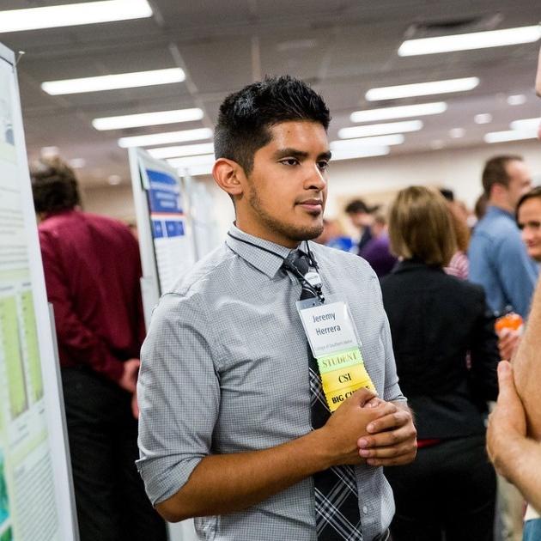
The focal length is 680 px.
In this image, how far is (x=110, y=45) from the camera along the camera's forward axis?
5.64m

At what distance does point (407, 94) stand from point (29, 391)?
26.9 ft

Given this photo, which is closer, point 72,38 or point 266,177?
point 266,177

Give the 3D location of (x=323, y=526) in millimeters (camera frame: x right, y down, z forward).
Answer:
(98, 476, 1270)

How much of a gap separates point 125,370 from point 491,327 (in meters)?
1.35

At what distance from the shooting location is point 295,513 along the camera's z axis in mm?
1283

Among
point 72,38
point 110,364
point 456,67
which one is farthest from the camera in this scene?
point 456,67

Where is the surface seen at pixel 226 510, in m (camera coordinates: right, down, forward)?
(-0.08, 0.44, 1.25)

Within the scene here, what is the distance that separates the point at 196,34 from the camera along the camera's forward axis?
5664 millimetres

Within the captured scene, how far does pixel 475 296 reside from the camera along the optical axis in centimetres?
220

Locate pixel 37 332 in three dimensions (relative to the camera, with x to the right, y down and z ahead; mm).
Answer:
(-436, 116, 1277)

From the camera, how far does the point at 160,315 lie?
4.22 feet

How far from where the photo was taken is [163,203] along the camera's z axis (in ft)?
8.57

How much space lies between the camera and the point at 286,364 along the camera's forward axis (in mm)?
1299

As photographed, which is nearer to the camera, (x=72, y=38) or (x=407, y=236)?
(x=407, y=236)

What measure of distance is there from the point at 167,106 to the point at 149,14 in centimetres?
291

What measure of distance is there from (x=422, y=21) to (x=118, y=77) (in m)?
2.87

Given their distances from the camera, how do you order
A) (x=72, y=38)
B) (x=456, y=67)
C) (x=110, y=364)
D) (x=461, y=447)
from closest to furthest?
(x=461, y=447) → (x=110, y=364) → (x=72, y=38) → (x=456, y=67)

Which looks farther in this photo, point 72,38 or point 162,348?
point 72,38

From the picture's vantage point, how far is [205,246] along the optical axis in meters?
5.14

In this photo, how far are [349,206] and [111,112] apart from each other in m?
3.02

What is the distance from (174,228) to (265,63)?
4.37m

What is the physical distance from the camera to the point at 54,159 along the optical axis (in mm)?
2771
